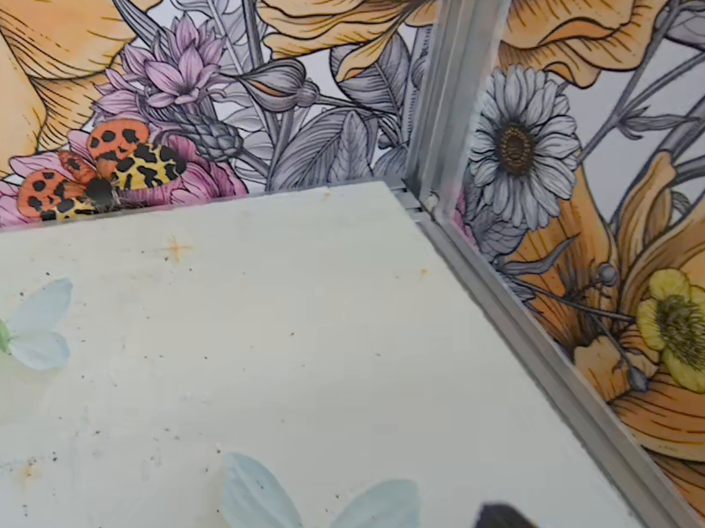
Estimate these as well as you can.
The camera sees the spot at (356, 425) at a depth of 36.1 cm.
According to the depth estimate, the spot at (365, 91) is 52.7 cm from the camera.
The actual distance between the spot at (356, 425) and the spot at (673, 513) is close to 17.0 cm.
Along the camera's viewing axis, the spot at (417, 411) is 37.7 cm out.
